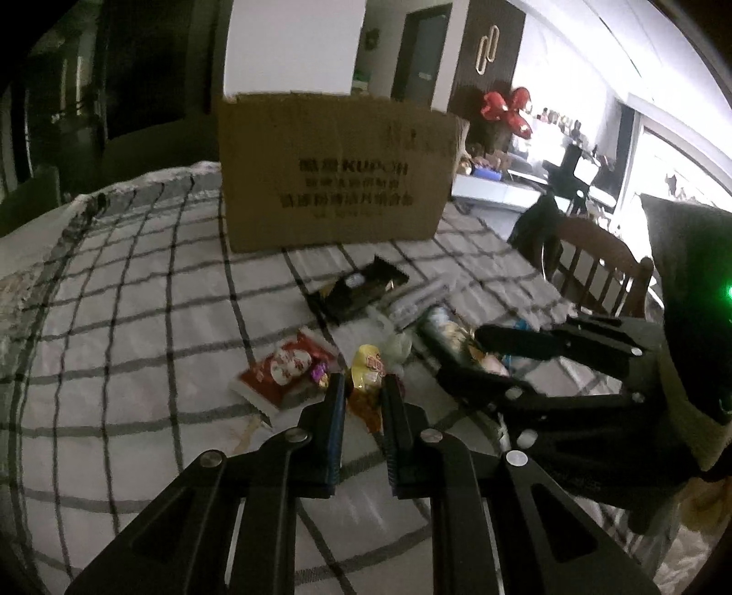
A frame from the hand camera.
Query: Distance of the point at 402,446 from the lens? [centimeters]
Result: 7.5 centimeters
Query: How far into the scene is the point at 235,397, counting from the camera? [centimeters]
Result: 15.5 centimeters
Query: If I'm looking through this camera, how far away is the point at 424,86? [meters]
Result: 2.148 meters
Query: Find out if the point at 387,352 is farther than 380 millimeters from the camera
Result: No
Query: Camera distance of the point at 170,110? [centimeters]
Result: 90.4 centimeters
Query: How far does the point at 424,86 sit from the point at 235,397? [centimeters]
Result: 316.6 centimeters
